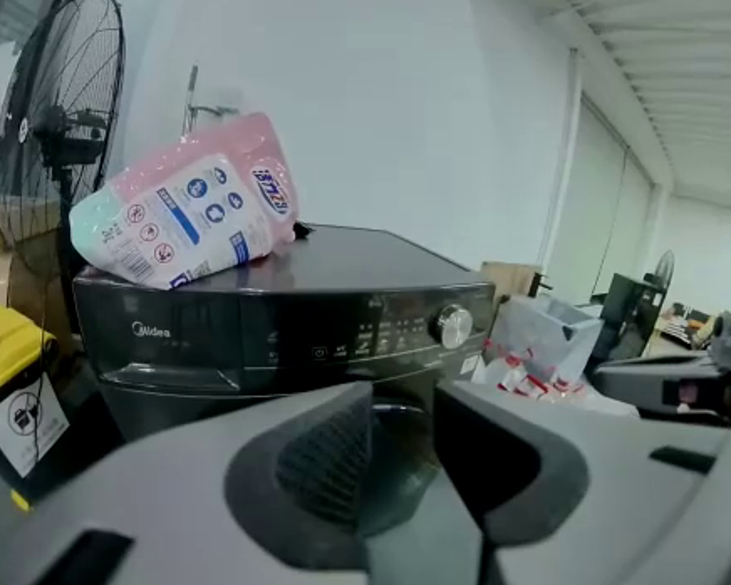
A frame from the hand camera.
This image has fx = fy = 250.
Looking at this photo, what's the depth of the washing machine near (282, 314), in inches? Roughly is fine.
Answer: 11 in
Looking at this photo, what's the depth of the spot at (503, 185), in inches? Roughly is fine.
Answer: 47 in
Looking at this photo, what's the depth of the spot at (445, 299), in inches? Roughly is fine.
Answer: 14 in
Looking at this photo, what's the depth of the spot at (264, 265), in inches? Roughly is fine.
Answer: 13 in
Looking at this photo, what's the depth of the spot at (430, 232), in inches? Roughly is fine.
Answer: 45 in
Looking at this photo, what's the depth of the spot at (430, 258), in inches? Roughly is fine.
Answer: 19 in
